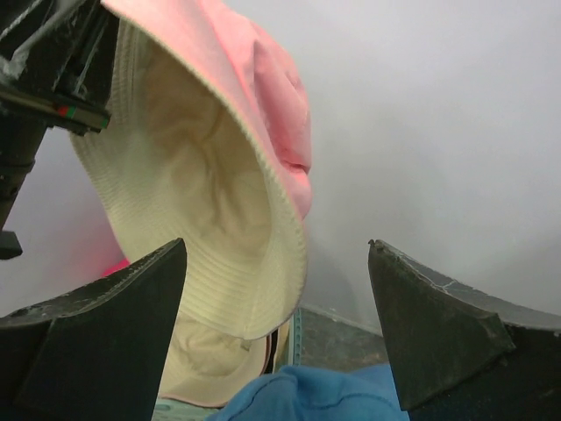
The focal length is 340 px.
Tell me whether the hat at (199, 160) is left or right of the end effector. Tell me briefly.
Pretty sure it's left.
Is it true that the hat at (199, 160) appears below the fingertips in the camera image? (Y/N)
N.
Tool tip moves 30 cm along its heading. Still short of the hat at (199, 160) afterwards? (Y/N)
N
